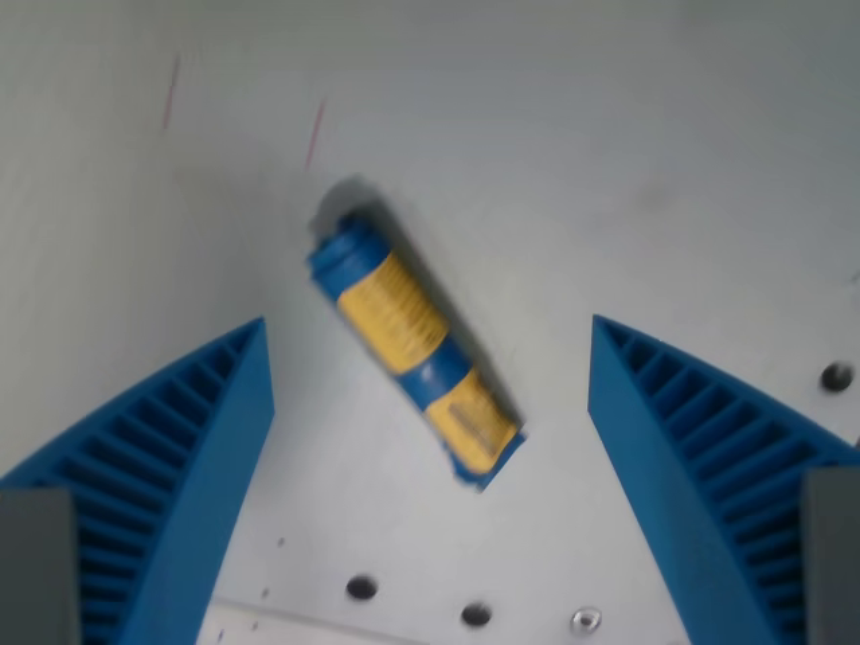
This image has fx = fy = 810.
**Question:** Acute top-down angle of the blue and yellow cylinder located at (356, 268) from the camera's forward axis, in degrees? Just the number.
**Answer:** 29

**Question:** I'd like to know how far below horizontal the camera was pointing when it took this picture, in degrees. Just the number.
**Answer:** 67

